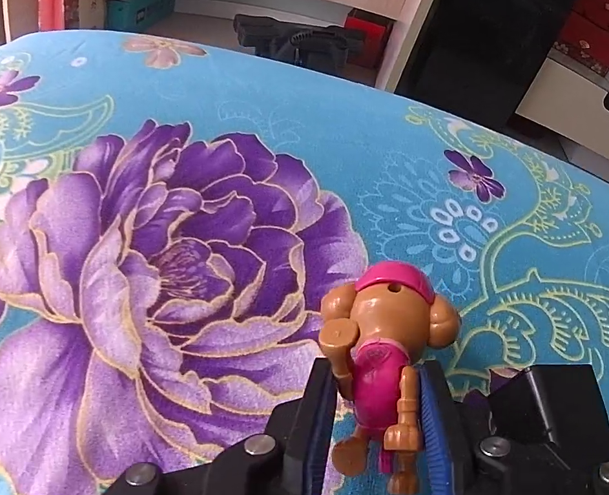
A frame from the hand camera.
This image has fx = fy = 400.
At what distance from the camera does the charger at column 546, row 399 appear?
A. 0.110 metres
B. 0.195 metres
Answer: A.
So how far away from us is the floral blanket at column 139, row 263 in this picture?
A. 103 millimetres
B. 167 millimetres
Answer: B.
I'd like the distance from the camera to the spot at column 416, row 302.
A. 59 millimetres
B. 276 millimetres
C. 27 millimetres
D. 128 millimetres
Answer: D.
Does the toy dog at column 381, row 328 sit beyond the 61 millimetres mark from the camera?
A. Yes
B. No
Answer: A.
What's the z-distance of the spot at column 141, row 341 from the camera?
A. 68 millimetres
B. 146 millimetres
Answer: B.
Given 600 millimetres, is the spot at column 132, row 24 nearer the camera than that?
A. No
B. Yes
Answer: A.
